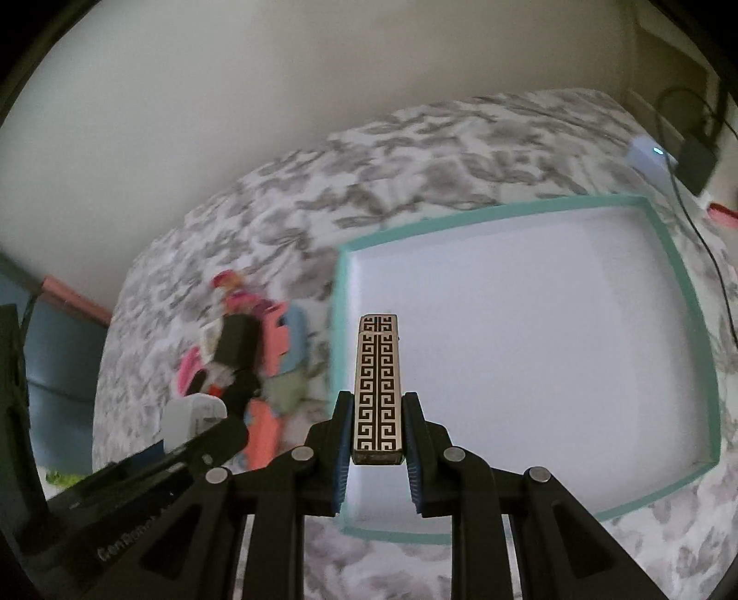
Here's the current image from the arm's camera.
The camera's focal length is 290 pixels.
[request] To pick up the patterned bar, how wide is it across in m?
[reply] roughly 0.018 meters
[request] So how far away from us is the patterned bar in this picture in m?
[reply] roughly 0.112 meters
